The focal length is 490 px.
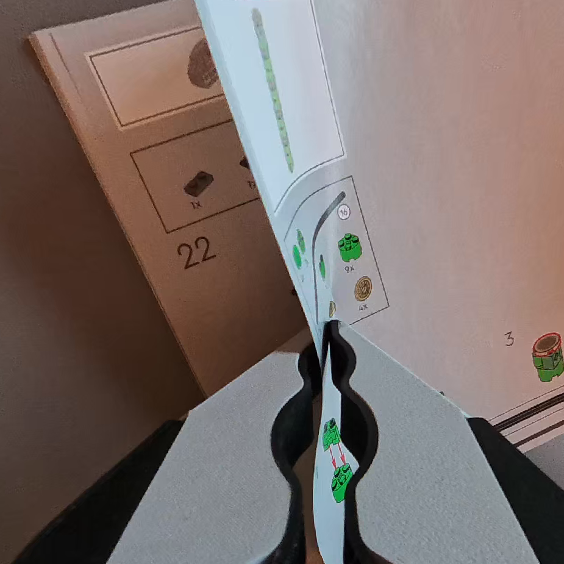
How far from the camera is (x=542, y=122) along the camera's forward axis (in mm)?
172

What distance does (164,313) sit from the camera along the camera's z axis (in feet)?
0.460

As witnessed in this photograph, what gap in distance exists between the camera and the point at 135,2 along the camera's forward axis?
13.4 centimetres

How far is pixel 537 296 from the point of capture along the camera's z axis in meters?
0.180

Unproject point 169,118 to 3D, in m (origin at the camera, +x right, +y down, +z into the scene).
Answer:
(-0.027, -0.038, 0.138)

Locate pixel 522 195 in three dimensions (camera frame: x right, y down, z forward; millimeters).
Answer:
(85, -28, 173)

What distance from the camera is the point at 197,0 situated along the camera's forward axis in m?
0.116

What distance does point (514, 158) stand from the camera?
17.1 centimetres

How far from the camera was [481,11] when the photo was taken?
0.162 meters

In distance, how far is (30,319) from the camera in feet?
0.428

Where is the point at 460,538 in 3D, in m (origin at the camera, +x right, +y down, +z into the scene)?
(0.026, 0.038, 0.064)

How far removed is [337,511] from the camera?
5.70 inches
